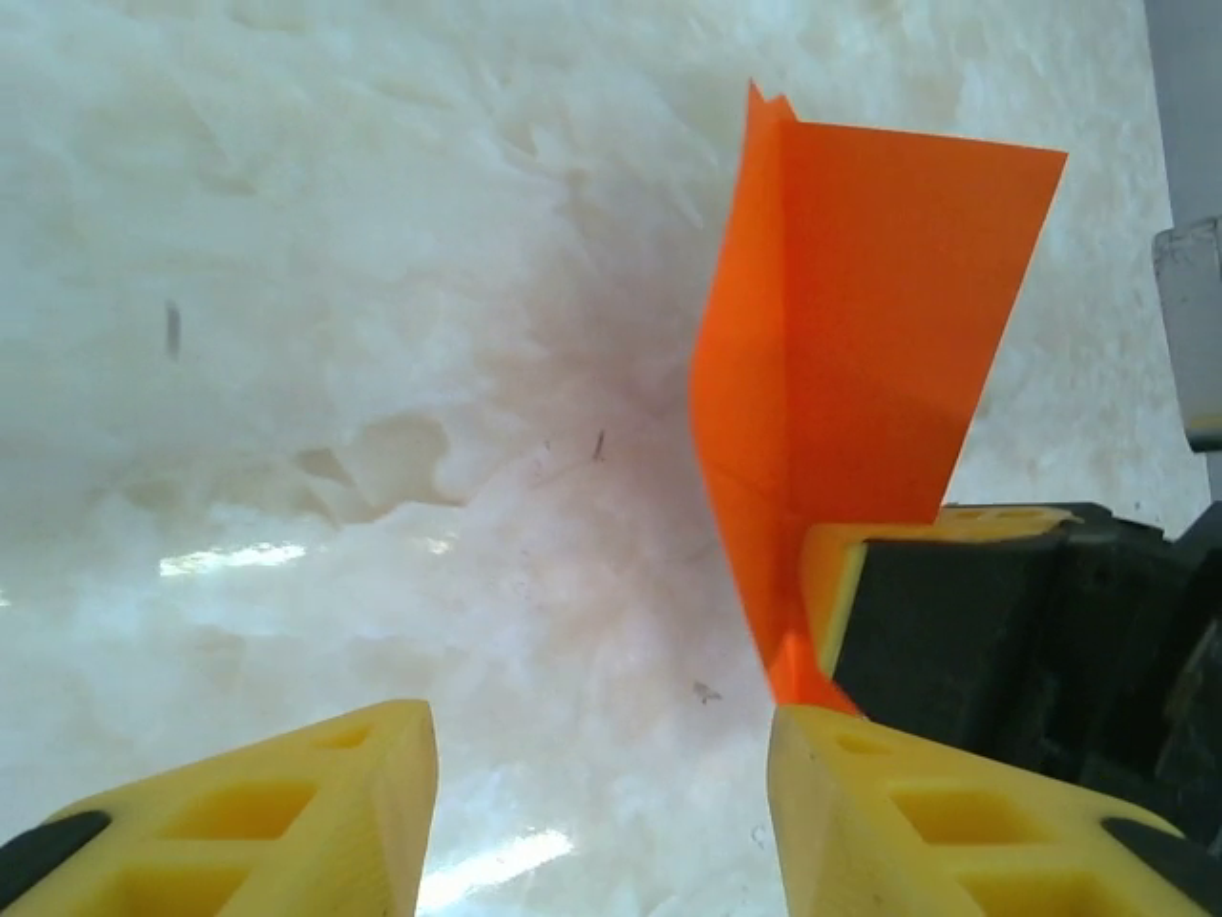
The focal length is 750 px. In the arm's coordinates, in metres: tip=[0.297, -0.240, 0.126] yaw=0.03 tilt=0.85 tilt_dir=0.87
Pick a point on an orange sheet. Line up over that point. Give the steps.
Orange sheet: pixel (875, 249)
Going straight down, the gripper lands at: (327, 653)
Error right in the picture ≈ 0.086 m
Error up in the picture ≈ 0.092 m
Picture right, in the arm's axes = (cos(yaw), sin(yaw)) = (cos(0.03), sin(0.03)) = (1.000, 0.030)
Picture up, in the arm's axes = (-sin(yaw), cos(yaw)) = (-0.030, 1.000)
Move = error right * picture right + error up * picture up = 0.086 * (1.000, 0.030) + 0.092 * (-0.030, 1.000) = (0.083, 0.095) m
New position = tip + move = (0.297, -0.240) + (0.083, 0.095) = (0.380, -0.145) m
Distance to move = sqrt(0.083^2 + 0.095^2) = 0.126 m
Lined up before the move (within 0.02 m)? 0.126 >= 0.02, so no
